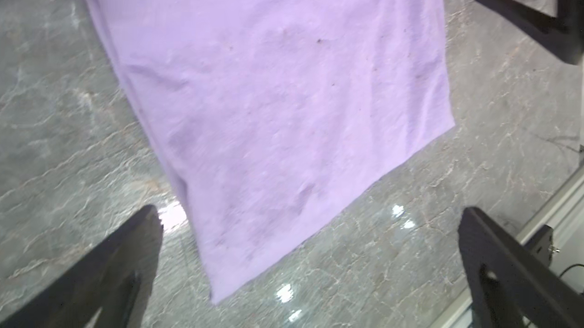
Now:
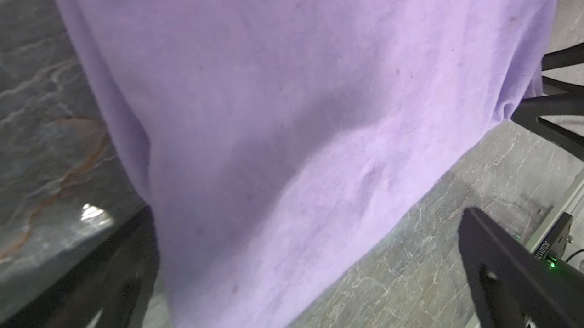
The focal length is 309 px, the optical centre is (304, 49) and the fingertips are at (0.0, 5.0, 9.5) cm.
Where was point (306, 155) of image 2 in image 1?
[260, 185]
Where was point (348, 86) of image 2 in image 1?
[282, 146]
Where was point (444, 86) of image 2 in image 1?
[356, 132]
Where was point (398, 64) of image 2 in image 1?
[313, 128]
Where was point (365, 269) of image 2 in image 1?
[315, 263]
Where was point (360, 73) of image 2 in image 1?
[288, 138]
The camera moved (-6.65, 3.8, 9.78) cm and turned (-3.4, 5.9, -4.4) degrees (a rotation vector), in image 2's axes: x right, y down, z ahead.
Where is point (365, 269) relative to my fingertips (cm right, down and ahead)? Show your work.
Same point in image 1: (315, 263)
Lens distortion: small
Without the rotation = (315, 263) rotated by (3.4, -5.9, 4.4) degrees = (268, 237)
Disparity in x = 268 − 365 = -97 px
Pixels from centre = 268 − 304 = -36 px
Depth = (focal length × move right − pixels from centre × move ahead) ÷ disparity = (309 × (-6.65) − (-36) × 9.78) ÷ (-97) = (-2054.85 − (-352.08)) ÷ (-97) = -1702.77 ÷ (-97) = 17.6 cm
Right of the camera ≈ 3.5 cm
Down from the camera ≈ 11.8 cm
From the fingertips = (right, down, depth) − fingertips = (3.5, 11.8, 17.6) − (0.0, 5.0, 9.5) = (3.5, 6.8, 8.1) cm
Would the fingertips close on that exact spot? no
